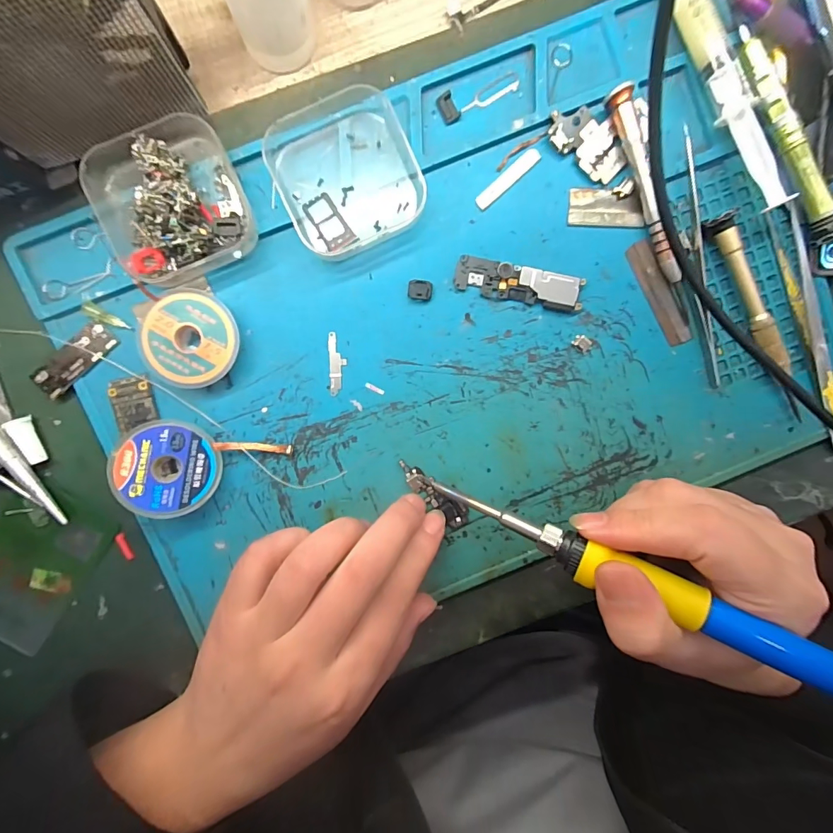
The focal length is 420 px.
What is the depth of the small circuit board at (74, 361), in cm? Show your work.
Edge pixels: (41, 390), (107, 328)
True size: about 4.4 cm
Size in the image = sqrt((107 - 41)^2 + (390 - 328)^2) = 91 px
Depth = focal length * true size / size in the image = 420 * 4.4 / 91 = 20.3 cm
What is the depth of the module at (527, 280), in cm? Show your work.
Edge pixels: (454, 273), (579, 295)
True size: about 6.5 cm
Size in the image = sqrt((579 - 454)^2 + (295 - 273)^2) = 127 px
Depth = focal length * true size / size in the image = 420 * 6.5 / 127 = 21.5 cm
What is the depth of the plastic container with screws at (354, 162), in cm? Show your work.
Edge pixels: (314, 103), (380, 243)
True size: about 7.3 cm
Size in the image = sqrt((380 - 314)^2 + (243 - 103)^2) = 155 px
Depth = focal length * true size / size in the image = 420 * 7.3 / 155 = 19.8 cm
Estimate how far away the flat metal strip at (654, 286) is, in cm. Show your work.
Edge pixels: (635, 242), (684, 343)
True size: about 5.8 cm
Size in the image = sqrt((684 - 635)^2 + (343 - 242)^2) = 112 px
Depth = focal length * true size / size in the image = 420 * 5.8 / 112 = 21.8 cm
